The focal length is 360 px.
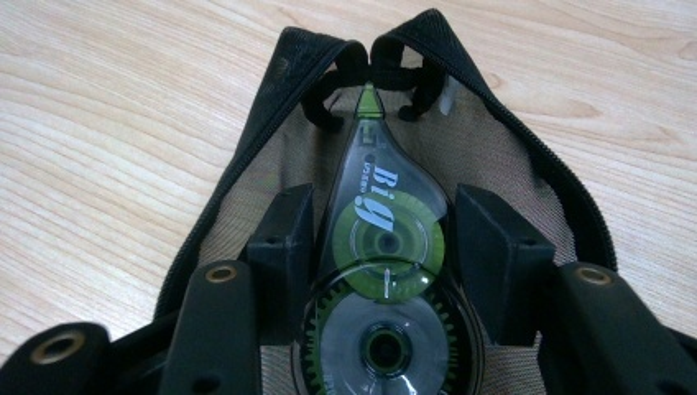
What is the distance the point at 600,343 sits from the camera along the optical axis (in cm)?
5.0

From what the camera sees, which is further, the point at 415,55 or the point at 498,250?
the point at 415,55

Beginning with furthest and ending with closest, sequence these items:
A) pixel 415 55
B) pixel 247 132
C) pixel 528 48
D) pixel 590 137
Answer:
pixel 528 48 > pixel 590 137 > pixel 415 55 > pixel 247 132

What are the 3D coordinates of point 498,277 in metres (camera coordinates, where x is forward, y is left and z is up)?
(0.074, -0.031, -0.017)

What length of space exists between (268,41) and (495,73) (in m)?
0.131

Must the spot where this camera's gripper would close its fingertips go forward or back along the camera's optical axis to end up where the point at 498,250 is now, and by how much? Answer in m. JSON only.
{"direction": "back", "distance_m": 0.038}

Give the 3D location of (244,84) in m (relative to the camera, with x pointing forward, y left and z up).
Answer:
(0.201, 0.058, 0.063)

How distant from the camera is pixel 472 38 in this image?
0.205 m

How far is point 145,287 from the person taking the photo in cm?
16.2

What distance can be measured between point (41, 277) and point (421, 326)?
0.597 feet

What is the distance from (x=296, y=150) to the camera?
0.575 ft

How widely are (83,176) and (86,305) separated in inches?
2.65

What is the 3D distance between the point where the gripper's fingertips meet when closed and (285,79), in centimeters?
5.4

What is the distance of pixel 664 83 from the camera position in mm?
187

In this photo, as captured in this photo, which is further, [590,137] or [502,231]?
[590,137]

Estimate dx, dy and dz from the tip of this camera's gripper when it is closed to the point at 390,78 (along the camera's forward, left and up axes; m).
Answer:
(0.043, -0.010, 0.058)

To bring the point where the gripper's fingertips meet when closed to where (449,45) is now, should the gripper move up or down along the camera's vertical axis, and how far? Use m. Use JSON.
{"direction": "up", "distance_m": 0.058}

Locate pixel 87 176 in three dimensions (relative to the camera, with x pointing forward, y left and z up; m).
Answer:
(0.185, 0.136, 0.011)

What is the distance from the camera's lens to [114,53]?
21.5cm

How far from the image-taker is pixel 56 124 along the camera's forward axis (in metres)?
0.198

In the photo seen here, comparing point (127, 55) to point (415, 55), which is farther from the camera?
point (127, 55)

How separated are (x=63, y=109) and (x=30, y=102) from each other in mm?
22

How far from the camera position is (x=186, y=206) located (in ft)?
0.577

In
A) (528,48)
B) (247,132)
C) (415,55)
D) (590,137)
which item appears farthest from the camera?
(528,48)

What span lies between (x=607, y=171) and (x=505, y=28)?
99 mm

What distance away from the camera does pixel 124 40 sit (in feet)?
0.718

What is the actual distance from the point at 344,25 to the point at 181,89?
102mm
